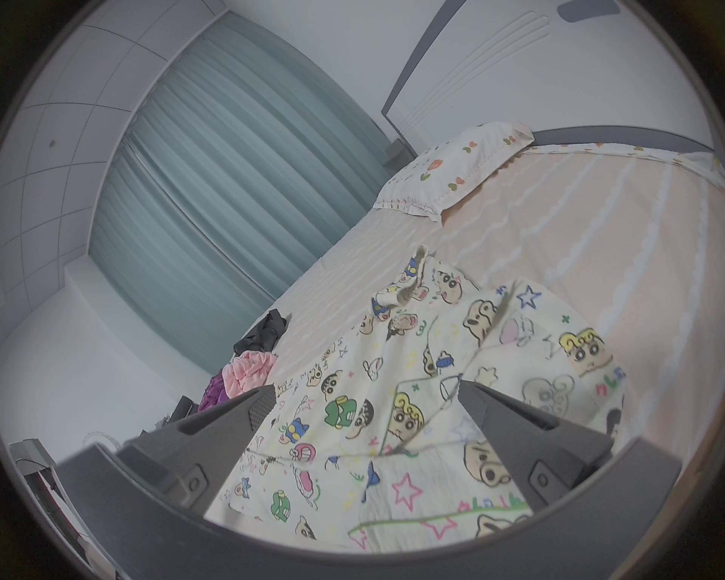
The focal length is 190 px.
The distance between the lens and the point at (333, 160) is 133.5 cm.
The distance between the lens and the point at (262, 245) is 152.9 cm.
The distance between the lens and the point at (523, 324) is 15.2 cm.
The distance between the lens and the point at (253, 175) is 128.5 cm.
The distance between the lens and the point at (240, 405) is 6.1 cm.
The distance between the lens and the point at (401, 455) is 13.0 cm.
